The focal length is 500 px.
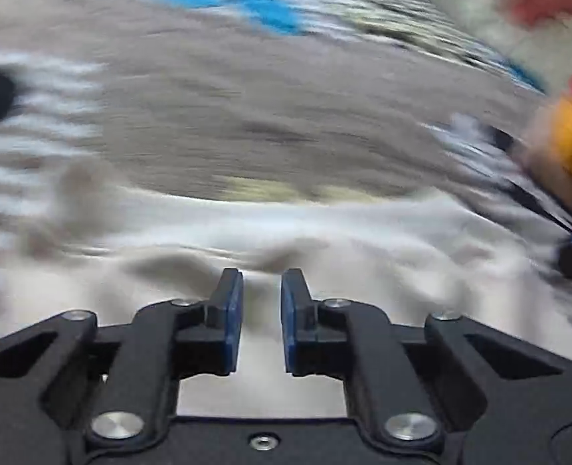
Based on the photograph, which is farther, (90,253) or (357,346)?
(90,253)

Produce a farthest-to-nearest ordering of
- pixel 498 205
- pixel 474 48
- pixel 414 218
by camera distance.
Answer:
1. pixel 474 48
2. pixel 498 205
3. pixel 414 218

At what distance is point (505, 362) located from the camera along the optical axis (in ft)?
0.277

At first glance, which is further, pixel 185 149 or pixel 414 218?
pixel 414 218

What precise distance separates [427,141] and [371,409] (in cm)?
39.0

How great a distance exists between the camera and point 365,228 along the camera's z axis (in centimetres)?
30.9

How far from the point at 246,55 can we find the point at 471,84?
33.7 cm

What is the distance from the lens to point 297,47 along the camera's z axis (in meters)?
0.468

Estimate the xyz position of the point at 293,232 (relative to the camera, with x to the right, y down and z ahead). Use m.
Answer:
(0.004, 0.000, 0.271)

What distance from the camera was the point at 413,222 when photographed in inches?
13.14

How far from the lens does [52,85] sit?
0.284m

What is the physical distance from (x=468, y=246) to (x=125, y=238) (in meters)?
0.234

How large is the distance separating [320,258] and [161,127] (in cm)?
13.0

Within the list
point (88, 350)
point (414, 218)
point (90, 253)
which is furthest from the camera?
point (414, 218)

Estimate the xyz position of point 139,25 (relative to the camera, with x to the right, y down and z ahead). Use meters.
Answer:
(-0.125, -0.175, 0.383)

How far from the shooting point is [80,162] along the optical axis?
0.250 meters

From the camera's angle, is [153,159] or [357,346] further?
[153,159]

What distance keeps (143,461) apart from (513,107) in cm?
65.9

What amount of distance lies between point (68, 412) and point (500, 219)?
37.8cm

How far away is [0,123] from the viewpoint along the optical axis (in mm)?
243

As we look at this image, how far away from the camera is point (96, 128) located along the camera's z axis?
0.896 feet

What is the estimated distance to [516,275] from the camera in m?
0.303

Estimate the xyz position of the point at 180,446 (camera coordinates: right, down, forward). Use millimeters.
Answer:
(-14, 29, 61)
